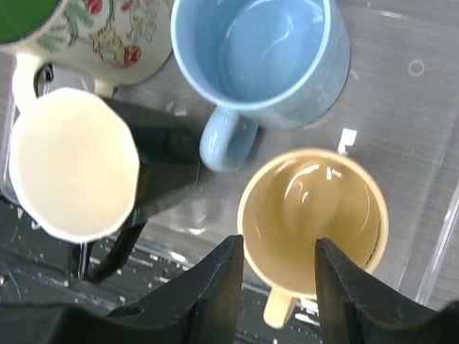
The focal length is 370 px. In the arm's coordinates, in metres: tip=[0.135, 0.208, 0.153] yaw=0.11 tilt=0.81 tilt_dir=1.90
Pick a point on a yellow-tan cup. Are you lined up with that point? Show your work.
Yellow-tan cup: at (312, 211)
Where the gripper would land if lowered vertically: (320, 208)
Offset right in the picture ≈ -0.006 m
Offset up in the picture ≈ -0.002 m
Picture right, in the arm's axes = (cos(yaw), sin(yaw)) = (cos(0.11), sin(0.11)) = (0.994, 0.110)
Picture up, in the arm's axes = (-sin(yaw), cos(yaw)) = (-0.110, 0.994)
Move = offset right × picture right + offset up × picture up = -0.006 × (0.994, 0.110) + (-0.002) × (-0.110, 0.994) = (-0.006, -0.003) m
Target = tip + move = (0.135, 0.208) + (-0.006, -0.003) = (0.129, 0.205) m
Distance to move = √((-0.006)² + (-0.003)²) = 0.007 m
Lined up (within 0.02 m)? 0.007 < 0.02, so yes
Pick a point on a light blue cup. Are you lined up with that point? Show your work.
Light blue cup: at (261, 41)
Where the gripper would land if lowered vertically: (320, 208)
Offset right in the picture ≈ -0.044 m
Offset up in the picture ≈ 0.126 m
Picture right, in the arm's axes = (cos(yaw), sin(yaw)) = (cos(0.11), sin(0.11)) = (0.994, 0.110)
Picture up, in the arm's axes = (-sin(yaw), cos(yaw)) = (-0.110, 0.994)
Move = offset right × picture right + offset up × picture up = -0.044 × (0.994, 0.110) + 0.126 × (-0.110, 0.994) = (-0.058, 0.120) m
Target = tip + move = (0.135, 0.208) + (-0.058, 0.120) = (0.077, 0.328) m
Distance to move = √((-0.058)² + 0.120²) = 0.133 m
Lined up (within 0.02 m)? 0.133 ≥ 0.02, so no
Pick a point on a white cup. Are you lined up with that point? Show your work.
White cup: at (72, 164)
Where the gripper would land if lowered vertically: (320, 208)
Offset right in the picture ≈ -0.140 m
Offset up in the picture ≈ 0.034 m
Picture right, in the arm's axes = (cos(yaw), sin(yaw)) = (cos(0.11), sin(0.11)) = (0.994, 0.110)
Picture up, in the arm's axes = (-sin(yaw), cos(yaw)) = (-0.110, 0.994)
Move = offset right × picture right + offset up × picture up = -0.140 × (0.994, 0.110) + 0.034 × (-0.110, 0.994) = (-0.143, 0.018) m
Target = tip + move = (0.135, 0.208) + (-0.143, 0.018) = (-0.008, 0.226) m
Distance to move = √((-0.143)² + 0.018²) = 0.144 m
Lined up (within 0.02 m)? 0.144 ≥ 0.02, so no
